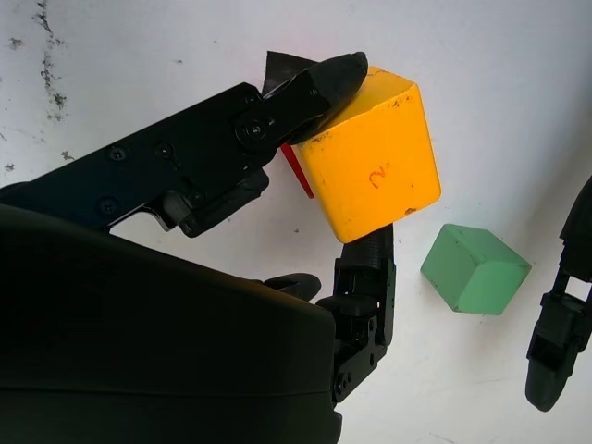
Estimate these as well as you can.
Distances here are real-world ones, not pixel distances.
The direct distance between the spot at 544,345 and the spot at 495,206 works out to 0.10 metres.
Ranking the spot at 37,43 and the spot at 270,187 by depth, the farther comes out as the spot at 270,187.
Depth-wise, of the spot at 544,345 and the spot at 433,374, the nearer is the spot at 544,345.
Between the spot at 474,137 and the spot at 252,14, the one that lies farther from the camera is the spot at 474,137.
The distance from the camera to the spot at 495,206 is 0.28 metres.
